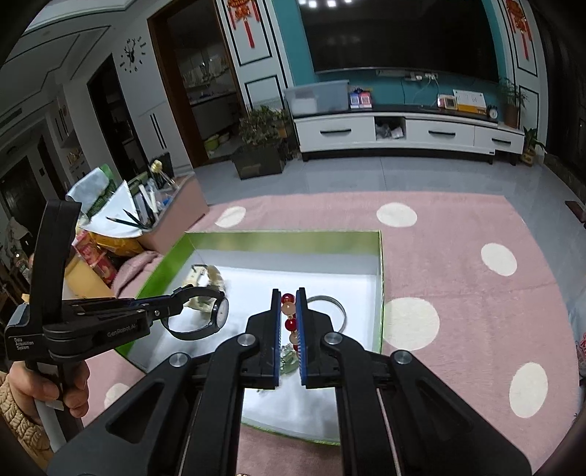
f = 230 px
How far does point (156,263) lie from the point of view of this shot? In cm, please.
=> 39.9
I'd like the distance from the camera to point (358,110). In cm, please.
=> 138.9
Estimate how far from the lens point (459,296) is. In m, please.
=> 0.211
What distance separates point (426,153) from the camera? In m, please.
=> 1.441
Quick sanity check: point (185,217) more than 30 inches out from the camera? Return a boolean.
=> False
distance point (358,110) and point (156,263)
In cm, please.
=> 158.0
